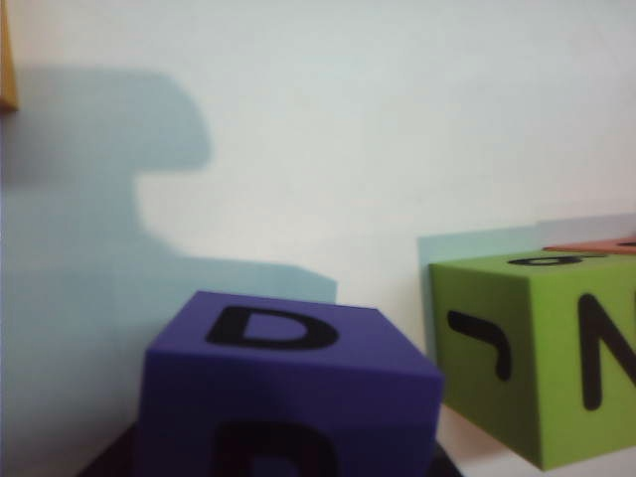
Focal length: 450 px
Comparing the point at x=152, y=346 and the point at x=187, y=176, the more distant object is the point at x=187, y=176.
Weighing the point at x=239, y=322 against the point at x=310, y=51 for camera distance, the nearer is the point at x=239, y=322.
The distance between the lens and the point at x=87, y=210 is 131 mm.
Seen from the camera, the point at x=452, y=204 lies at a depth of 165 mm.
The distance between the lens and the point at x=89, y=391 is 131 mm.
